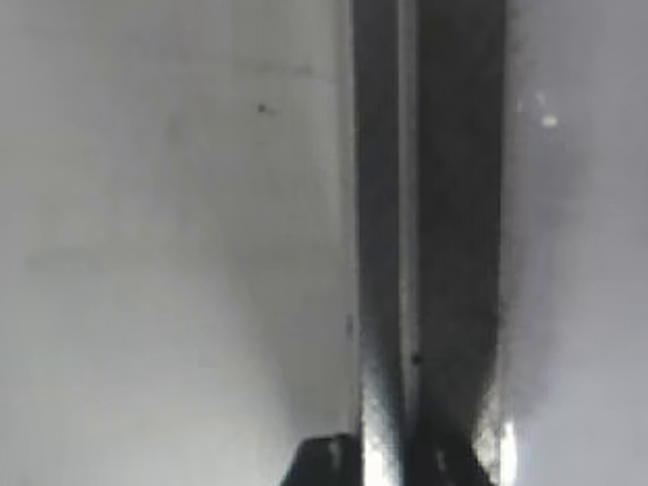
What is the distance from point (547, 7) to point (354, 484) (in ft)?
0.170

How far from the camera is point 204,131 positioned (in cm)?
11.0

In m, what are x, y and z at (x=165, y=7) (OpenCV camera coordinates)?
(-0.016, -0.024, 0.106)

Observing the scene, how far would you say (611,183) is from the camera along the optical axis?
0.354 ft

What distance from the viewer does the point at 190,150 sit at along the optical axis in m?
0.111

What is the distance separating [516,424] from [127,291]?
4.7 cm

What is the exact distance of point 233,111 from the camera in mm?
109

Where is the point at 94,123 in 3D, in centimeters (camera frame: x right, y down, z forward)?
(-2.5, -1.3, 11.0)

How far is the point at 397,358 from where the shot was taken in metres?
0.115

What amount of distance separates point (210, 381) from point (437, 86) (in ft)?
0.144

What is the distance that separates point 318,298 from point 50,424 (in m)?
0.037

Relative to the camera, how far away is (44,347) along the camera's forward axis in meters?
0.120

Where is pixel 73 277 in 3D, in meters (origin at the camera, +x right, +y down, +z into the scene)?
(-0.028, 0.004, 0.117)

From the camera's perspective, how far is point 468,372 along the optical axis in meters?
0.115

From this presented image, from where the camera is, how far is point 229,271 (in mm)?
116

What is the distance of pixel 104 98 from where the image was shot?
109mm

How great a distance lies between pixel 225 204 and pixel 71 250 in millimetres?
18

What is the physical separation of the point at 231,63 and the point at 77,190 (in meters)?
0.022
